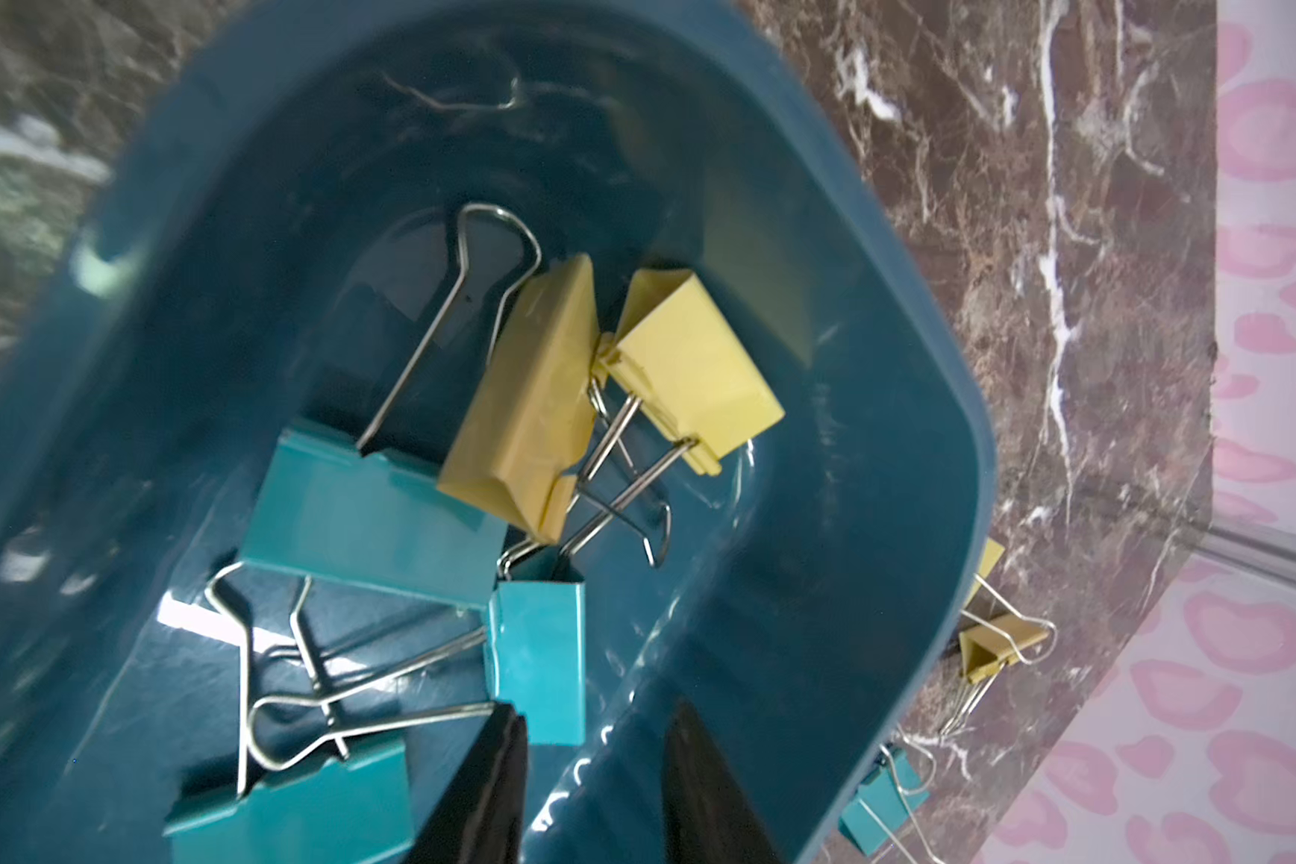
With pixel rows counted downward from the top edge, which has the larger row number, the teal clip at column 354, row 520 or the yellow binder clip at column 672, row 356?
The teal clip.
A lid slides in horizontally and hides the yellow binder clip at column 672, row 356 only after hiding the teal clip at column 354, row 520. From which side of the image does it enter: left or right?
Left.
